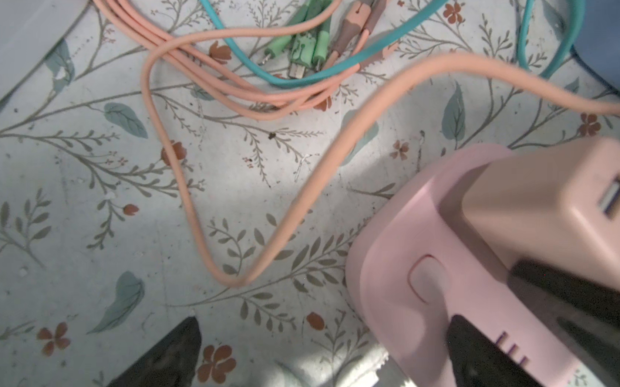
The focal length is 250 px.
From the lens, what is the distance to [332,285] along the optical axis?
0.125 m

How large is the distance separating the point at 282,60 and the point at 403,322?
128mm

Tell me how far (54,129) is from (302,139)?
0.114 meters

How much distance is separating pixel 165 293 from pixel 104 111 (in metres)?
0.086

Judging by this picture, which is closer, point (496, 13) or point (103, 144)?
point (103, 144)

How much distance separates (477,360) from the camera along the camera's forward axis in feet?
0.245

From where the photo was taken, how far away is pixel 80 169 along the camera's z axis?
12.0 centimetres

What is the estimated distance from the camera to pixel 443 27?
5.57 inches

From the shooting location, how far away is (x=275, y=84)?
5.07 inches

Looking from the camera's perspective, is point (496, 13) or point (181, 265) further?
point (496, 13)

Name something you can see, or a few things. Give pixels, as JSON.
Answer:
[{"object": "loose peach cable", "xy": [463, 61]}]

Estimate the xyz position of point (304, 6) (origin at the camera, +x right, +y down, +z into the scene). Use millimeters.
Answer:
(-3, -92, 129)

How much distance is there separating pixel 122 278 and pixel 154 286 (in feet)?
0.047

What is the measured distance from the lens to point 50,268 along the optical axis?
0.116 meters

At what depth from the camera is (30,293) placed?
0.376 feet

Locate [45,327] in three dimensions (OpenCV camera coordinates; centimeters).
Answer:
(-11.3, 5.3, 11.4)

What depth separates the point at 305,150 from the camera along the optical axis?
0.423 feet

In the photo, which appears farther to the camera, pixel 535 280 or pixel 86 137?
pixel 86 137
